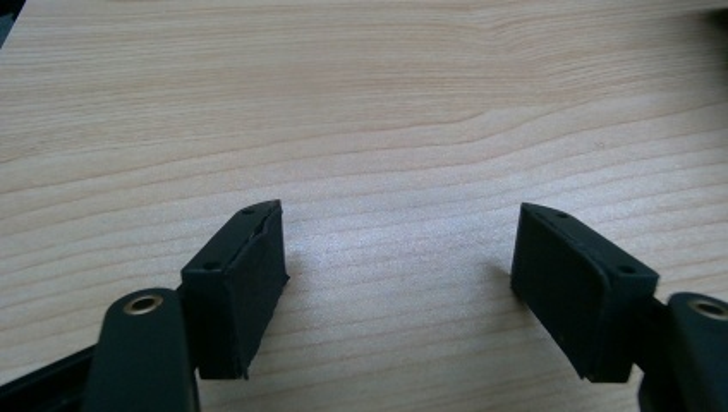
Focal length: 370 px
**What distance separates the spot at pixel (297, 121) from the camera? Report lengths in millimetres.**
134 mm

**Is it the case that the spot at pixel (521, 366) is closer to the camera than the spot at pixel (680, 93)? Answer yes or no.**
yes

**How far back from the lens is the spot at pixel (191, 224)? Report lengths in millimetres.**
113 mm

